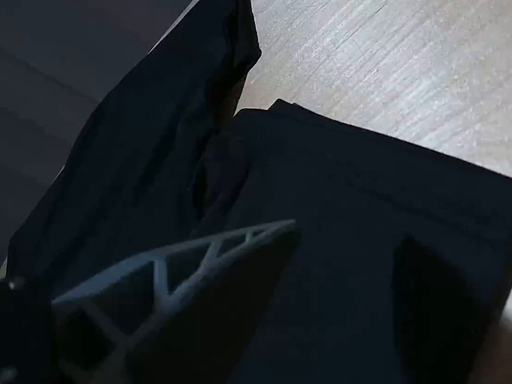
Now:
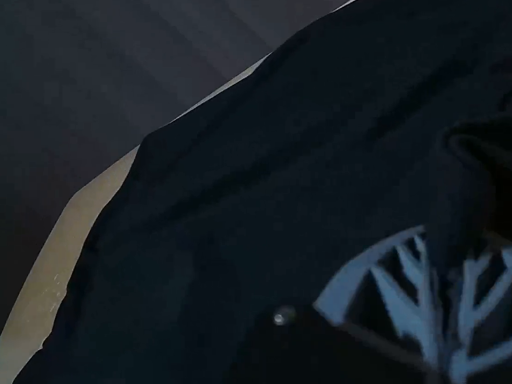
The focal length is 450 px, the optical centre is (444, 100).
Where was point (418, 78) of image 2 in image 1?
[155, 140]
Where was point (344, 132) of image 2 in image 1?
[119, 198]
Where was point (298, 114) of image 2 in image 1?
[96, 189]
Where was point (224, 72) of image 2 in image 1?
hidden
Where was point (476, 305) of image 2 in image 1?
moved
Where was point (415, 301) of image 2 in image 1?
moved
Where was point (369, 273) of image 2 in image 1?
on the gripper
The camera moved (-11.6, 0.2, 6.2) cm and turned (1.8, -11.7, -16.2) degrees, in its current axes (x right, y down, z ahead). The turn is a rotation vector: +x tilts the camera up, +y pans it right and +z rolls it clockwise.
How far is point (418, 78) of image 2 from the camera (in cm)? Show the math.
Match in image 1: (155, 140)
Lens distortion: too large to triangulate
Depth ≈ 25.1 cm
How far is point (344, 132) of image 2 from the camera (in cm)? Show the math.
Match in image 1: (119, 198)
Lens distortion: too large to triangulate
Depth ≈ 27.0 cm
